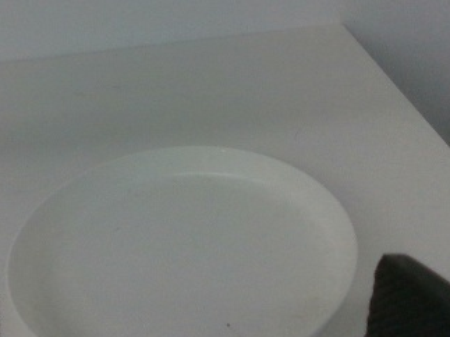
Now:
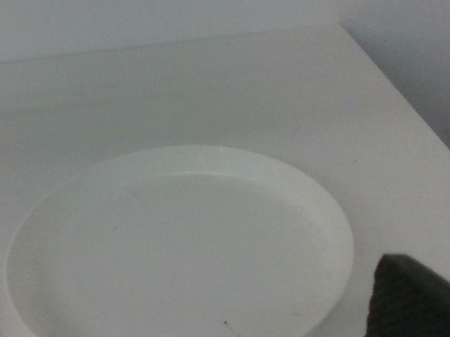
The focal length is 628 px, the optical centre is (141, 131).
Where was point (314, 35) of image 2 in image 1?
[315, 34]
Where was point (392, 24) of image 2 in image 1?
[393, 23]
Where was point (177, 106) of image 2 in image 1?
[178, 105]
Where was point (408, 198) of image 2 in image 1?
[410, 198]
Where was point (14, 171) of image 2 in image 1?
[15, 171]
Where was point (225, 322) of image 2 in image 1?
[227, 323]
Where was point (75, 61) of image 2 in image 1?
[76, 60]
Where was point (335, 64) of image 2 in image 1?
[336, 64]
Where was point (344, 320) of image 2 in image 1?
[347, 322]
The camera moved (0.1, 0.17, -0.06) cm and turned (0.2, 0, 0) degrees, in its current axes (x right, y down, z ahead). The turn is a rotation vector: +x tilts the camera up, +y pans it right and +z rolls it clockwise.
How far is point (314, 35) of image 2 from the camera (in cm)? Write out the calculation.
In image 1: (315, 34)
Lens distortion: small
Corrected for the turn = (315, 34) rotated by (-0.2, 0, 0) degrees = (315, 36)
Parallax in x = 315 - 314 = 1 px, too small to triangulate
Depth by eye ≈ 62.9 cm
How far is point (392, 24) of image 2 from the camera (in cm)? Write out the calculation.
In image 1: (393, 23)
Lens distortion: small
Corrected for the turn = (393, 23) rotated by (-0.2, 0, 0) degrees = (393, 25)
Parallax in x = 393 - 392 = 1 px, too small to triangulate
Depth by eye ≈ 64.1 cm
